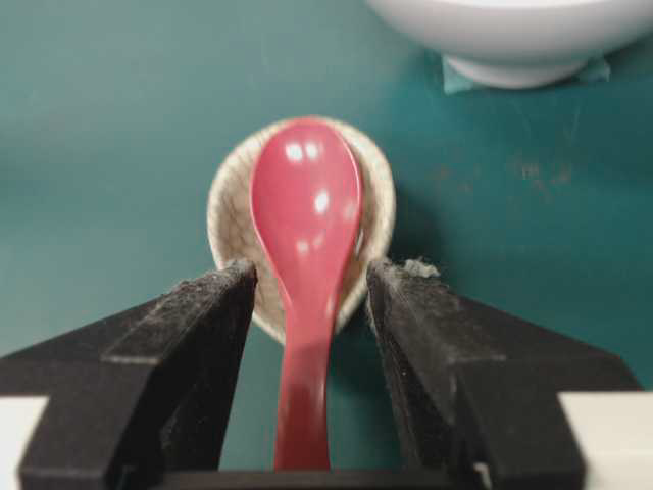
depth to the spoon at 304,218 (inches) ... 8.5
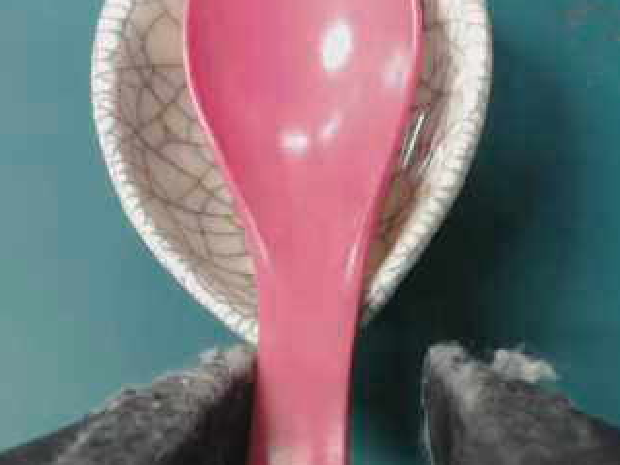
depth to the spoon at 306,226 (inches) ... 7.3
